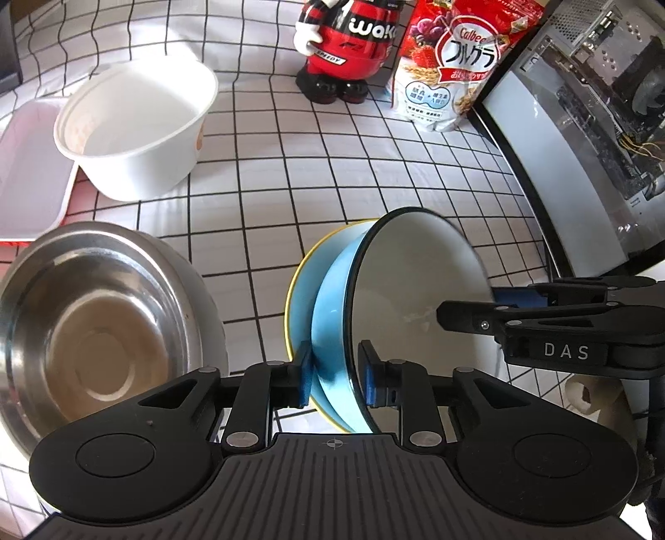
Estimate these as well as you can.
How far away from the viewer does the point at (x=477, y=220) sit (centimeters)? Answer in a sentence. The z-distance from the camera to the point at (x=477, y=220) is 35.3 centimeters.
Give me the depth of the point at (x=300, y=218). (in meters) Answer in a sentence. The range from the camera to the point at (x=300, y=218) is 0.280 meters.
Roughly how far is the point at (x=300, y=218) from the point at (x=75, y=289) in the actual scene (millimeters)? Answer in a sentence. The distance of the point at (x=300, y=218) from the point at (x=75, y=289) is about 205 millimeters.
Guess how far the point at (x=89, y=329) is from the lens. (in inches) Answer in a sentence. The point at (x=89, y=329) appears at a camera distance of 7.1 inches.
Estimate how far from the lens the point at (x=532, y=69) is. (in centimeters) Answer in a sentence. The point at (x=532, y=69) is at a depth of 35.3 centimeters.
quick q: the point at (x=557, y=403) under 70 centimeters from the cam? Yes
